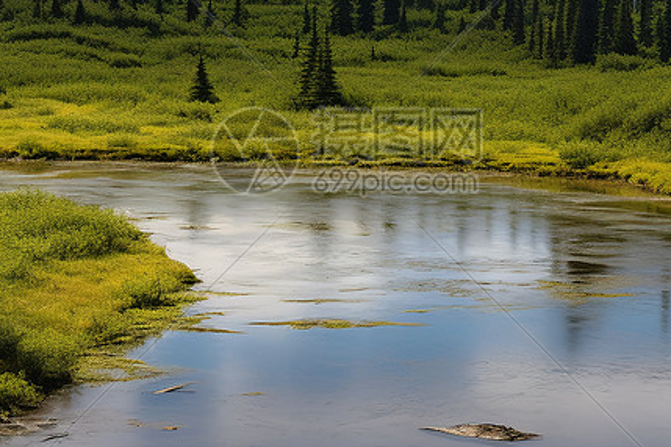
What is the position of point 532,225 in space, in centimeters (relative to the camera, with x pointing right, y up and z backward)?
(800, -8, -4771)

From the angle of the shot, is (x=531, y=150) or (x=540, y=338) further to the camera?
(x=531, y=150)

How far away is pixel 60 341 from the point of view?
2493 cm

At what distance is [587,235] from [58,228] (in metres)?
20.1

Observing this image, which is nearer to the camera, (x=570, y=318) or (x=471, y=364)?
(x=471, y=364)

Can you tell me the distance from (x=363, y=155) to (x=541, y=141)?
12.6m

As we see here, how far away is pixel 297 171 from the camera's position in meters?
69.8

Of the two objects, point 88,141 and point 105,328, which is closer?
point 105,328

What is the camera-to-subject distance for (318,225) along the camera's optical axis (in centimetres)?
4757

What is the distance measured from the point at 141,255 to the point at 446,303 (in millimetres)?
9879

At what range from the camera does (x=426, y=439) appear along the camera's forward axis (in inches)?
810

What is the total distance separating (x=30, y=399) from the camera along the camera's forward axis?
72.9 feet

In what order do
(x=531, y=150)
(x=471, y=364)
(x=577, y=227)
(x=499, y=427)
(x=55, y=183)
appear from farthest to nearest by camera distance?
(x=531, y=150) > (x=55, y=183) > (x=577, y=227) > (x=471, y=364) > (x=499, y=427)

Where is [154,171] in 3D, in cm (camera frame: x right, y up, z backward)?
(-1061, 308, -6878)

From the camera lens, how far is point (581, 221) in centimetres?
4887

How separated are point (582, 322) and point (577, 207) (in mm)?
24052

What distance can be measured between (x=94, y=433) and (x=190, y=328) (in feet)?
27.8

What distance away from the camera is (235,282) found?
35354mm

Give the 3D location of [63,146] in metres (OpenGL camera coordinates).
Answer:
(-17.51, 5.00, -75.62)

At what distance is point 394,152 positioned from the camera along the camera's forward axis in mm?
74146

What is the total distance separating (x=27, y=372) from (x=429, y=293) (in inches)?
561

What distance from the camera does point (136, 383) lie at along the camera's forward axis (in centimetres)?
2377

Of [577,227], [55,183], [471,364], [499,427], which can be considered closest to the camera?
[499,427]
